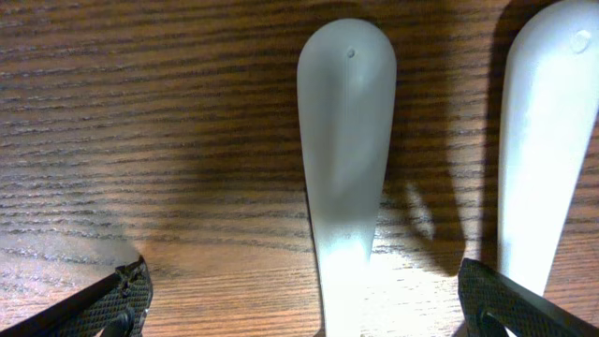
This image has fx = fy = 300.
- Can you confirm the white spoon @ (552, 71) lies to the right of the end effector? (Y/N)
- Y
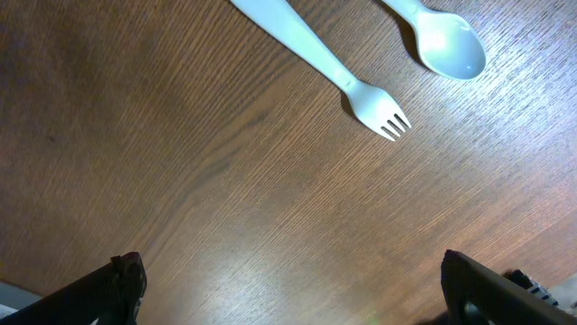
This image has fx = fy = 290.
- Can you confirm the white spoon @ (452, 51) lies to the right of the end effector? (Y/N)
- Y
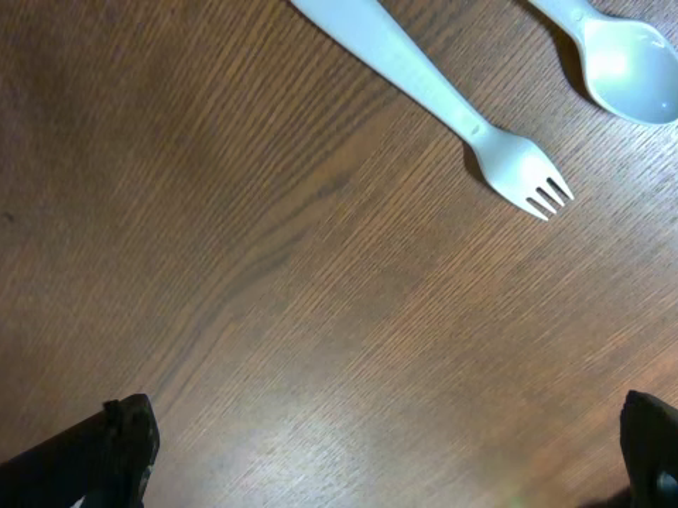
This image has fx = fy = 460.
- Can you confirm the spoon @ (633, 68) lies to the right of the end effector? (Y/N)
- Y
